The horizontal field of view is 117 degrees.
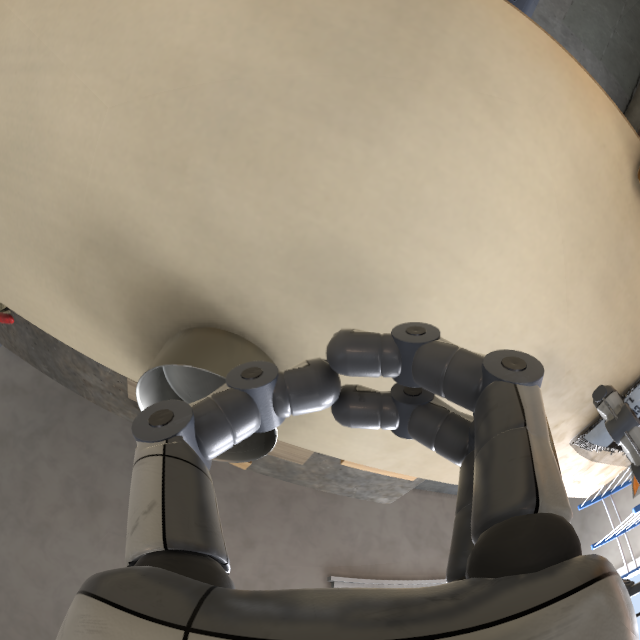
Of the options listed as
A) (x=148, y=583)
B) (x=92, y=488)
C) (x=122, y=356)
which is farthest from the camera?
(x=92, y=488)

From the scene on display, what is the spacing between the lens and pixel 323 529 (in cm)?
176.2

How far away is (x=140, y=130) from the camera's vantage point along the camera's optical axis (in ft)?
0.43

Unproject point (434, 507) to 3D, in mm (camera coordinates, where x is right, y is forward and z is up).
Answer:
(968, 2209, -1586)

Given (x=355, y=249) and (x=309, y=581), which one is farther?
(x=309, y=581)

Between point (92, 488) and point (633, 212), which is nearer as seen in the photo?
point (633, 212)

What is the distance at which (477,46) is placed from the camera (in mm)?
99

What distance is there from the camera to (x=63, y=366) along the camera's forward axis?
62.5 cm

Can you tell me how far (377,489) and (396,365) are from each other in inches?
33.44

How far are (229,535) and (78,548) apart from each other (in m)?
0.91

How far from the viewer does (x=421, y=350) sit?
8.9 cm

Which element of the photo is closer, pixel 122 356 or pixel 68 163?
pixel 68 163

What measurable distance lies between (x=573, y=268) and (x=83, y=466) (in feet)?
7.20

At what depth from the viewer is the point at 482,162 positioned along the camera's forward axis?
0.13m

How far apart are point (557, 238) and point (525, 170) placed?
0.05 m

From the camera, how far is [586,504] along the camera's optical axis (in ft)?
3.89

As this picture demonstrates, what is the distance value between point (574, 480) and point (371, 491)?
0.59 metres

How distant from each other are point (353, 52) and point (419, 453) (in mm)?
306

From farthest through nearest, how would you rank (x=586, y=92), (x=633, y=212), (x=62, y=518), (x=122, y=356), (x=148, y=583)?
(x=62, y=518)
(x=122, y=356)
(x=633, y=212)
(x=586, y=92)
(x=148, y=583)

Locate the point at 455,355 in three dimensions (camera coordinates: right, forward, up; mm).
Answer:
(37, 81, -10)

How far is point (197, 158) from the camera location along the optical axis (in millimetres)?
142

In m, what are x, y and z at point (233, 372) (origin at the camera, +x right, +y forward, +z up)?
(-0.030, 0.104, -0.018)

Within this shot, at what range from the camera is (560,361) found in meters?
0.20
